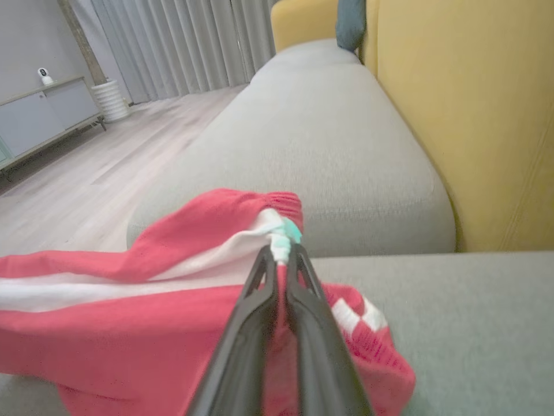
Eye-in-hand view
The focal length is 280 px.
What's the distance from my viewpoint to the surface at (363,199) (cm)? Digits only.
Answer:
41.7
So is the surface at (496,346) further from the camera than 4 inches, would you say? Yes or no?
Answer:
Yes.
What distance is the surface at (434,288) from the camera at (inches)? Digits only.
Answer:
9.0
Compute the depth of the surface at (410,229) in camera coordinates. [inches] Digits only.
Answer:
15.9
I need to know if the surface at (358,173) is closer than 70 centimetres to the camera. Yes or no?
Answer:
Yes.
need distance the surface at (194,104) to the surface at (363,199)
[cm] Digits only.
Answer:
291.9
